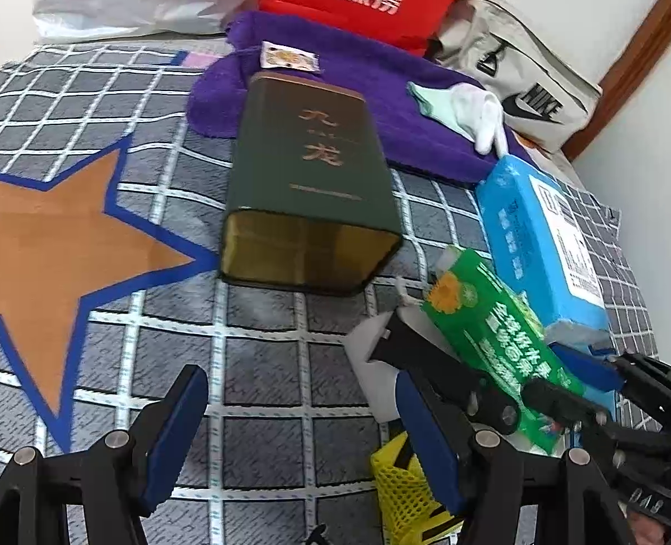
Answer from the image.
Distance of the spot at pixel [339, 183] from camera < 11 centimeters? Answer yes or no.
no
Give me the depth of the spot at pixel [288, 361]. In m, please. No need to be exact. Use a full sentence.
Relative to the camera, the spot at pixel [288, 361] sits at a depth of 0.16 meters.
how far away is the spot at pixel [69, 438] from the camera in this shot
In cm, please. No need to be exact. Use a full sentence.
The range from the camera to the spot at pixel [69, 438] is 10 centimeters.
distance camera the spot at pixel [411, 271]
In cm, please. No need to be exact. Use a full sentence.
In camera coordinates, the spot at pixel [411, 271] has a depth of 22 centimeters.
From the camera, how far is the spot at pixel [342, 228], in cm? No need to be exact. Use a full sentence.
Seen from the camera, the spot at pixel [342, 228] lies at a depth of 14 centimeters.
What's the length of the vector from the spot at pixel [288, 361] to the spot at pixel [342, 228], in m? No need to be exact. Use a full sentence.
A string stretched from the spot at pixel [288, 361] to the spot at pixel [342, 228] would measure 0.07 meters.
